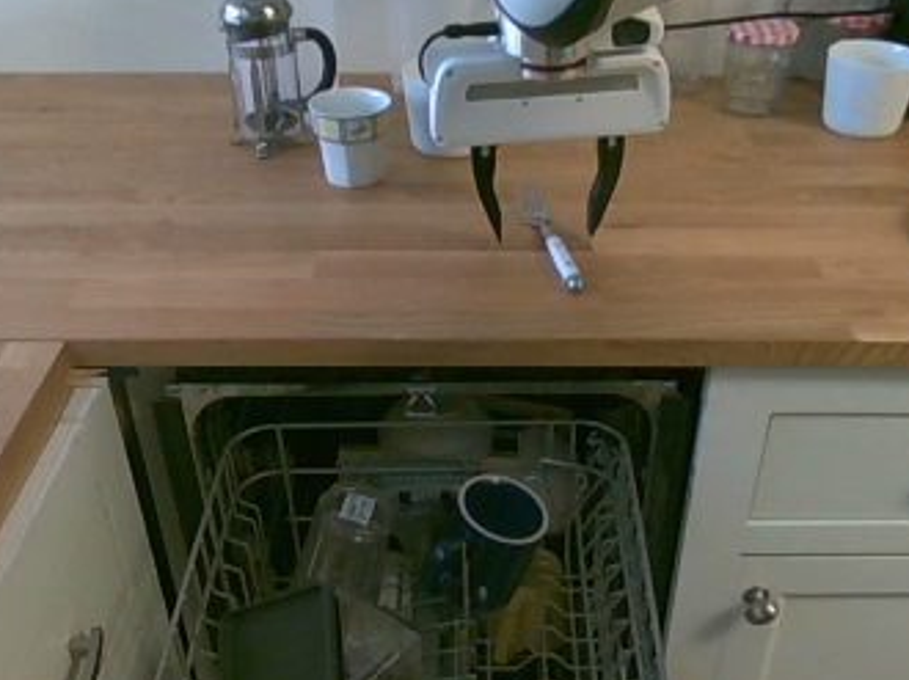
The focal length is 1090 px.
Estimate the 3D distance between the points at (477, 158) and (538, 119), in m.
0.06
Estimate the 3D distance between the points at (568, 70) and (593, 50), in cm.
2.7
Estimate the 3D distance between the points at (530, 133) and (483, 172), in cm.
5.3
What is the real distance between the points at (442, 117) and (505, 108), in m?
0.05
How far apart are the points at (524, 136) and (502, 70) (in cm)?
6.0
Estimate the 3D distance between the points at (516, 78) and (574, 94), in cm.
5.0
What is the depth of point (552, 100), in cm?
89.3
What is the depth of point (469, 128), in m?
0.90
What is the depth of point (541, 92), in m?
0.89
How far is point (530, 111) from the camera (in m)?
0.90
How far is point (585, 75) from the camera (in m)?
0.88
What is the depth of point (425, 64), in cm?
87.9
